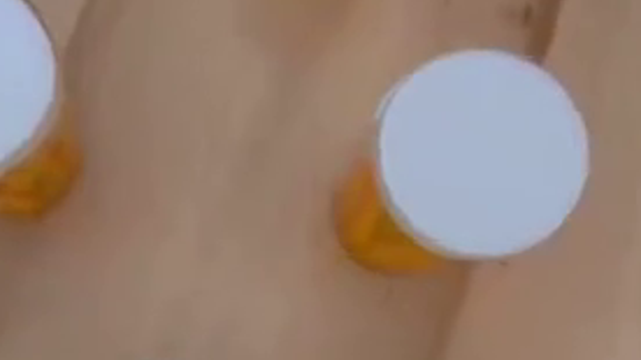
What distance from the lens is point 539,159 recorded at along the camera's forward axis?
0.17 m

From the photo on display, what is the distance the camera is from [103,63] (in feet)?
0.75

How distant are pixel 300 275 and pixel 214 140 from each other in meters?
0.05

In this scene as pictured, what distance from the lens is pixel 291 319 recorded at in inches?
8.68

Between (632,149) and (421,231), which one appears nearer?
(421,231)

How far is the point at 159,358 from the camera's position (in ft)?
0.69

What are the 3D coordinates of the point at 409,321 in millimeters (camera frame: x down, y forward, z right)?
(42, 226, 26)

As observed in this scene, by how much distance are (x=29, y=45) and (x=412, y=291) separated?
12.9cm

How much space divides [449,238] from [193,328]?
8.7 cm

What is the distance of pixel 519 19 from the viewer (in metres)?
0.25

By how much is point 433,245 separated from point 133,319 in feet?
0.31

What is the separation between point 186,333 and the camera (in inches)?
8.45

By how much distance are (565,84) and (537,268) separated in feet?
0.19

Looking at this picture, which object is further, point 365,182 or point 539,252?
point 539,252

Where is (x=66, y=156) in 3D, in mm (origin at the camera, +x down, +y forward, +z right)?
(-7, 201, -70)

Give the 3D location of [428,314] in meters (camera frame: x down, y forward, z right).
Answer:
(0.040, 0.227, 0.031)

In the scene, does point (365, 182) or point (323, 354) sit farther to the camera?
point (323, 354)

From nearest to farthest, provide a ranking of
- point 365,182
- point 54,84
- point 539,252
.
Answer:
point 54,84, point 365,182, point 539,252

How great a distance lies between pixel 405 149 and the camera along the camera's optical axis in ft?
0.54

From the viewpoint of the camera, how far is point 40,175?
193 mm

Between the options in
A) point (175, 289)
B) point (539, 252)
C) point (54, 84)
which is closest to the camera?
point (54, 84)

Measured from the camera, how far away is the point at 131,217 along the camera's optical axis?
220mm

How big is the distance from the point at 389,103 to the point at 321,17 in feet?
0.28
